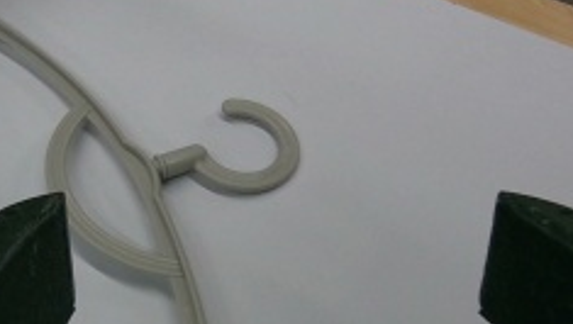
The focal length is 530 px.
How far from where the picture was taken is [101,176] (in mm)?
265

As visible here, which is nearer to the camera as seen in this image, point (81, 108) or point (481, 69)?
point (81, 108)

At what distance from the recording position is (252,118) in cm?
30.4

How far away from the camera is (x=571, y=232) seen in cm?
8.4

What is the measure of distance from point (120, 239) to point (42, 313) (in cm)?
16.8

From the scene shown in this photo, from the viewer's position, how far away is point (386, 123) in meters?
0.32

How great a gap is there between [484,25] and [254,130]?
19.9cm

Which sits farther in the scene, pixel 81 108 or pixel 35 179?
pixel 81 108

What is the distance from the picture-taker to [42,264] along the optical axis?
80 mm

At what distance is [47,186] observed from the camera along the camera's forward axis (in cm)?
25.4

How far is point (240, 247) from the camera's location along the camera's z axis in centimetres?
25.1

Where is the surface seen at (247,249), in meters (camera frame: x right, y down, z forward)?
(-0.019, 0.042, 0.251)

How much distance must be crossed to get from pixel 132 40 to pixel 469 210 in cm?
22.7

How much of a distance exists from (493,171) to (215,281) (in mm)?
169

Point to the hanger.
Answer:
[174,159]

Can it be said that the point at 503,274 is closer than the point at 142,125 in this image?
Yes

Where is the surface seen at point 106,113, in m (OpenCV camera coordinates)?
(-0.099, -0.027, 0.283)

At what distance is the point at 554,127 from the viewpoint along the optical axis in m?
0.34
